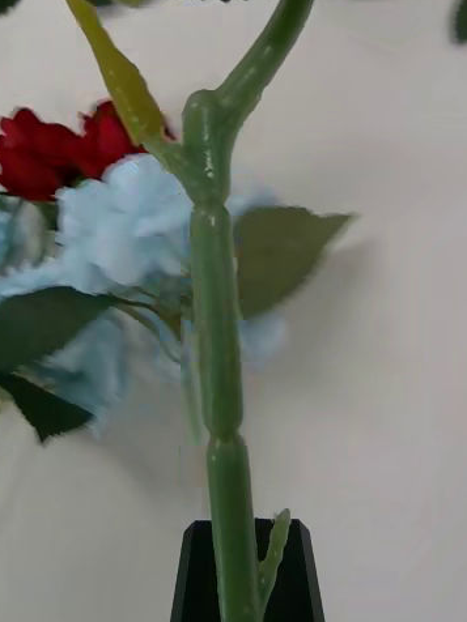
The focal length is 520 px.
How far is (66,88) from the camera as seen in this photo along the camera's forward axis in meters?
0.474

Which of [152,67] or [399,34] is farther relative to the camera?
[152,67]

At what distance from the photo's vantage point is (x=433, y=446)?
26.9cm

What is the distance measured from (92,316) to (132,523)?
0.174m

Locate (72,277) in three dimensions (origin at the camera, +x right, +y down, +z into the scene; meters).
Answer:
(-0.083, -0.017, 0.264)

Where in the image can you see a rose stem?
[217,357]

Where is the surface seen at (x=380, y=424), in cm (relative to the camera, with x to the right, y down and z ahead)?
(8.0, 6.2, 28.5)

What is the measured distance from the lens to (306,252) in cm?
30.0

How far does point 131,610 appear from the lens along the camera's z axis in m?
0.345

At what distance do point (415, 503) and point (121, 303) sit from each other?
7.24 inches

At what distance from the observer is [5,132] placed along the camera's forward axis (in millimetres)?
389

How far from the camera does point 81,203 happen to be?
9.83 inches

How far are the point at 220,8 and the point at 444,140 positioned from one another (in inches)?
8.61

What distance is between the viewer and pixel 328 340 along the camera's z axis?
0.307 m

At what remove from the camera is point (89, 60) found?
0.464m

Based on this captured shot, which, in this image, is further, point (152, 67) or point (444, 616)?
point (152, 67)

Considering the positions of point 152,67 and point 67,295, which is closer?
point 67,295

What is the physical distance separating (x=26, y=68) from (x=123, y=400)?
0.368 m
